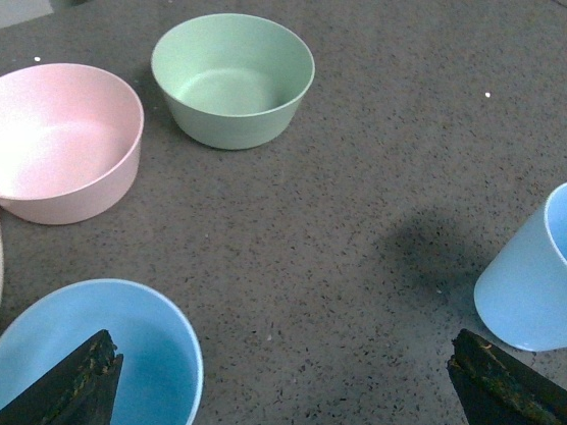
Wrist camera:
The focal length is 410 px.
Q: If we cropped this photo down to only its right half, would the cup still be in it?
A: yes
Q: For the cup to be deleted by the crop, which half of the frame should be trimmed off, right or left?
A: right
